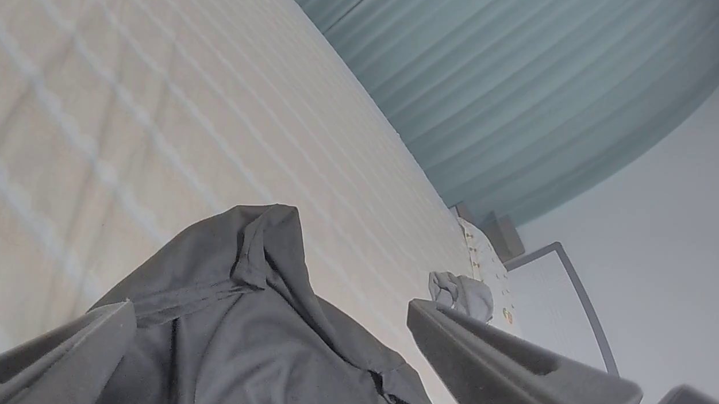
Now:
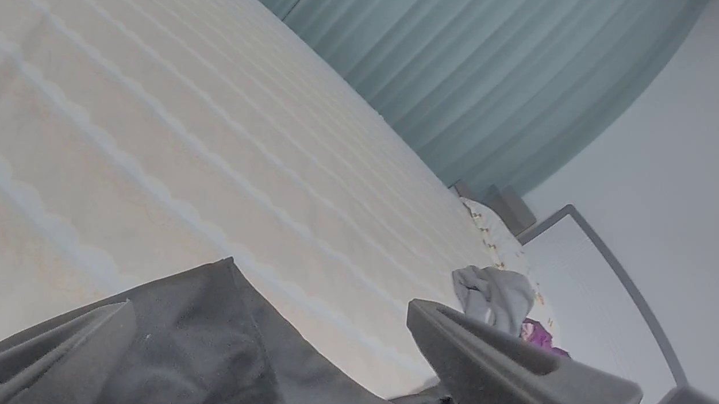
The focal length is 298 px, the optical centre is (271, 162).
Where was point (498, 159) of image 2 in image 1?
[500, 189]
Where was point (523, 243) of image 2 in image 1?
[509, 269]
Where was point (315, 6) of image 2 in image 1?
[354, 25]
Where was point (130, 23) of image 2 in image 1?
[223, 51]
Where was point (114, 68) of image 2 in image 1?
[220, 91]
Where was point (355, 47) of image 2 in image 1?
[384, 68]
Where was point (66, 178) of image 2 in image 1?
[207, 165]
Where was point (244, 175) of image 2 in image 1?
[294, 174]
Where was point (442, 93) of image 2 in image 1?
[458, 121]
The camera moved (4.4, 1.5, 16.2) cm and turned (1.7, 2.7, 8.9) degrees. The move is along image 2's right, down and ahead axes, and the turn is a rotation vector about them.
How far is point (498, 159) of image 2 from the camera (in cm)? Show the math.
Match in image 1: (500, 189)
Lens distortion: too large to triangulate
Depth: about 141.6 cm
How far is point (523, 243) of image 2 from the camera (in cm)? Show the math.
Match in image 1: (509, 269)
Lens distortion: too large to triangulate
Depth: about 122.6 cm
